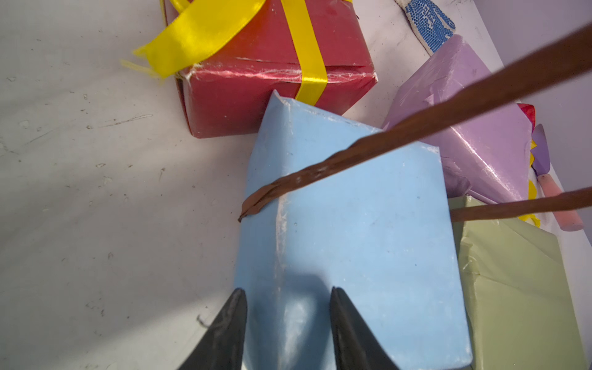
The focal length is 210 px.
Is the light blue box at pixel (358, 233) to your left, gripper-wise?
No
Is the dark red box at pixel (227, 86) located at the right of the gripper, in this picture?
No
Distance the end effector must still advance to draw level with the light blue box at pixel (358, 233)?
23 millimetres
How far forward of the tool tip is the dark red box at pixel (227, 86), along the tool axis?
60 millimetres
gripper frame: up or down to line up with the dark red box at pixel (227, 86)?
Up
